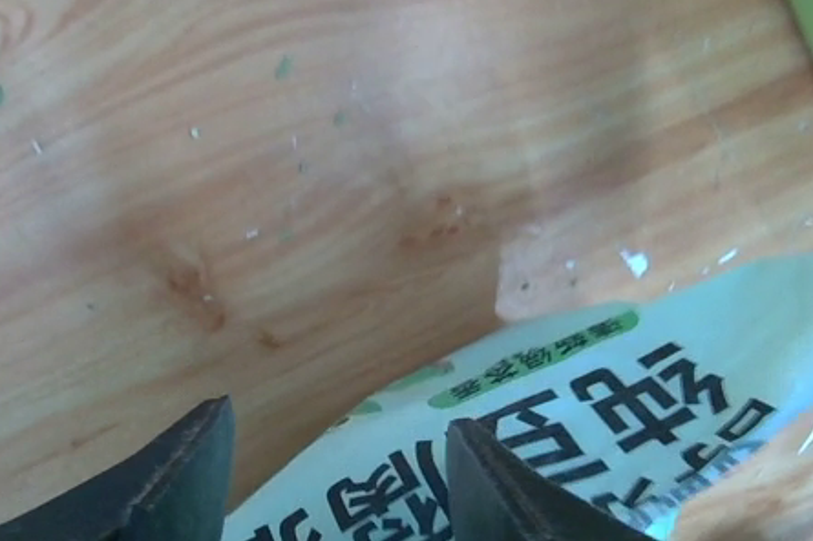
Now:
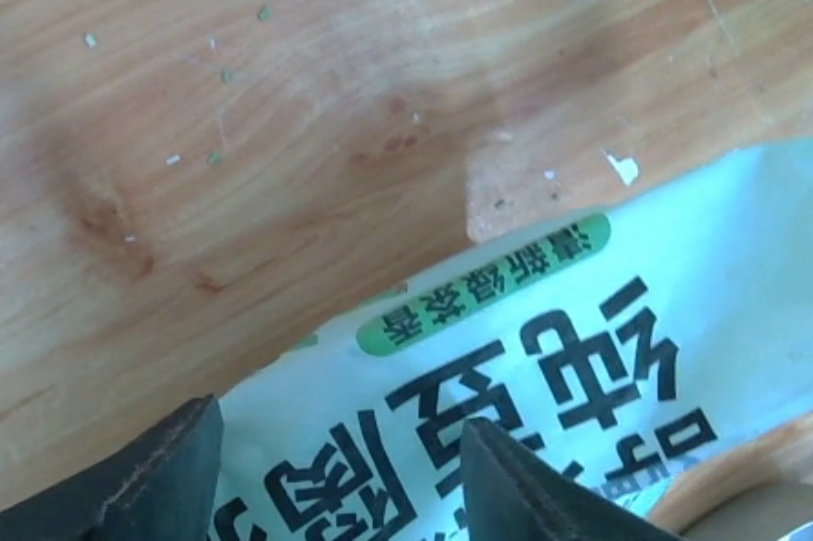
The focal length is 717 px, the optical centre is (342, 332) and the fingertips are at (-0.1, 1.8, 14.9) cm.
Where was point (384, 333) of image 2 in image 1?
[450, 393]
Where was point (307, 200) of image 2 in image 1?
[361, 273]
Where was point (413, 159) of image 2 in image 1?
[454, 245]
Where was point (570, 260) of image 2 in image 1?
[606, 336]
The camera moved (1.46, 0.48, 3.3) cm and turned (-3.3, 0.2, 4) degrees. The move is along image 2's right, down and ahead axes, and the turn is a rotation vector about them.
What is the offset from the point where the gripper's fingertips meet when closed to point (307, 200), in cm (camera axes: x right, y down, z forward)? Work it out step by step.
In image 1: (361, 273)
Lens distortion: small
Corrected for the turn = (361, 273) rotated by (3.3, -0.2, -4) degrees = (353, 230)
Parallax in x = 353 − 307 = 46 px
Pixels from centre = 353 − 342 = 11 px
Depth = (focal length × move right − pixels from centre × move ahead) ÷ parallax = (717 × 1.46 − 11 × 3.3) ÷ 46 = (1046.82 − 36.3) ÷ 46 = 1010.52 ÷ 46 = 22.0 cm
Right of the camera = (x − centre x) × depth ÷ focal length = (307 − 342) × 22.0 ÷ 717 = -1.1 cm
Down from the camera = (y − centre y) × depth ÷ focal length = (200 − 332) × 22.0 ÷ 717 = -4.1 cm
From the fingertips = (right, down, depth) − fingertips = (-1.1, -4.1, 22.0) − (-0.1, 1.8, 14.9) = (-1.0, -5.9, 7.1) cm
Between the fingers? no
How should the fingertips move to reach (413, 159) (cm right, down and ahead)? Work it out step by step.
In image 1: (454, 245)
Lens distortion: small
Corrected for the turn = (454, 245) rotated by (3.3, -0.2, -4) degrees = (445, 195)
Parallax in y = 195 − 159 = 36 px
Pixels from centre = 195 − 332 = -137 px
Depth = (focal length × move down − pixels from centre × move ahead) ÷ parallax = (717 × 0.48 − (-137) × 3.3) ÷ 36 = (344.16 − (-452.1)) ÷ 36 = 796.26 ÷ 36 = 22.1 cm
Right of the camera = (x − centre x) × depth ÷ focal length = (413 − 342) × 22.1 ÷ 717 = 2.2 cm
Down from the camera = (y − centre y) × depth ÷ focal length = (159 − 332) × 22.1 ÷ 717 = -5.3 cm
From the fingertips = (right, down, depth) − fingertips = (2.2, -5.3, 22.1) − (-0.1, 1.8, 14.9) = (2.3, -7.1, 7.2) cm
Between the fingers? no
